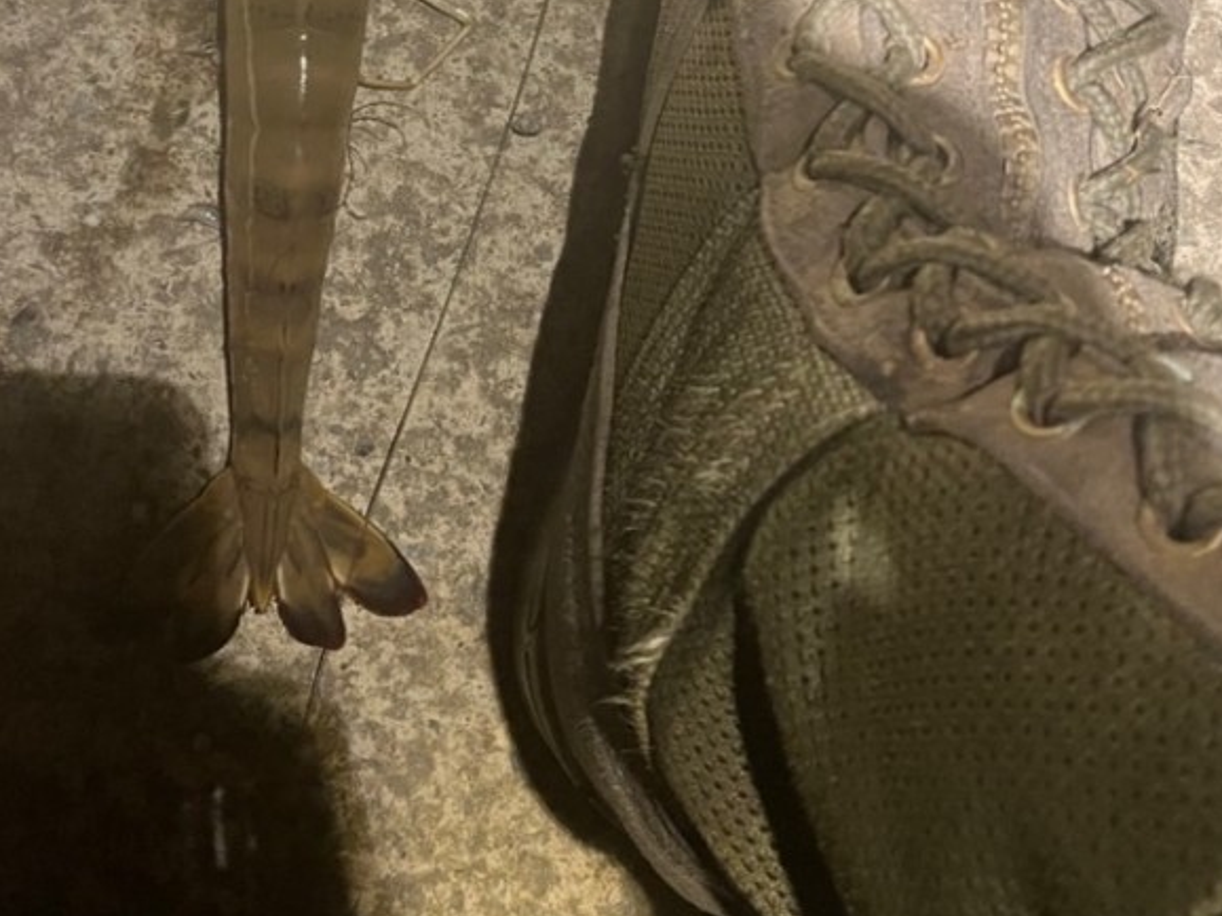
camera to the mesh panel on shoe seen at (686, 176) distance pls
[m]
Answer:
0.464
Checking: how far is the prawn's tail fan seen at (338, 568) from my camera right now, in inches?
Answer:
19.9
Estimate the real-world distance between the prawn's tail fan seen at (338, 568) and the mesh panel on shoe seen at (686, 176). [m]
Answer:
0.106
